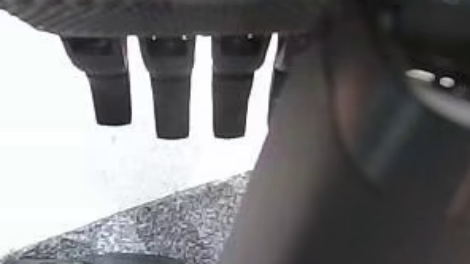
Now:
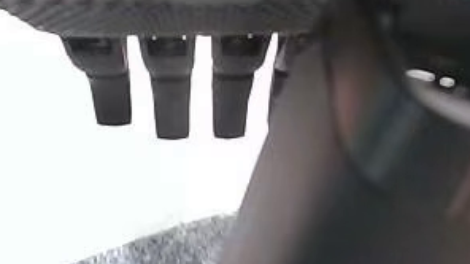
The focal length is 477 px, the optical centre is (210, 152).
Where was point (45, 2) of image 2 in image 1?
on the gripper
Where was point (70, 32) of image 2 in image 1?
on the gripper
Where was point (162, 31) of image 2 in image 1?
on the gripper
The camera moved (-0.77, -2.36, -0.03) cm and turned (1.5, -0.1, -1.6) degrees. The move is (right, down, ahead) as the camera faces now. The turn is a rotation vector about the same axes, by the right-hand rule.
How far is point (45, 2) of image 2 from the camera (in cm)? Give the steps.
Same point in image 1: it moves with the camera, so can't triangulate
Depth ~ 7.1 cm
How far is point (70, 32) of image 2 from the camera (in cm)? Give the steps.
Same point in image 1: it moves with the camera, so can't triangulate
Depth ~ 8.6 cm
